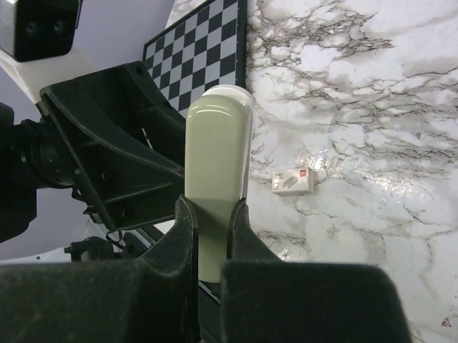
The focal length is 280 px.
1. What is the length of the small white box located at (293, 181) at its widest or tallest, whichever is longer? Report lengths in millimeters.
56 mm
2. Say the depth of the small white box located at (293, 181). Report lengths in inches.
14.5 in
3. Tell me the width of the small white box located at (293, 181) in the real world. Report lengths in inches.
1.2 in
